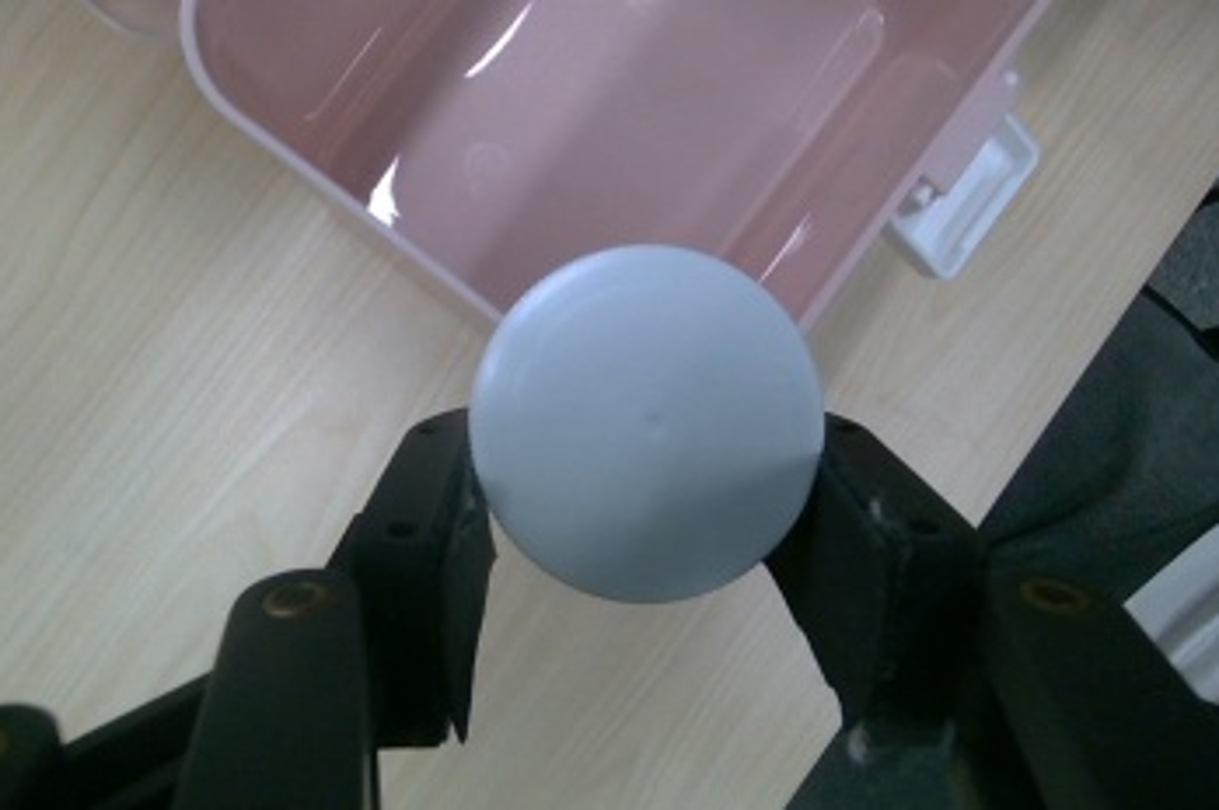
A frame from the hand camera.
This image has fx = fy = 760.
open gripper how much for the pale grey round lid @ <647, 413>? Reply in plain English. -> Something like 4.1 centimeters.
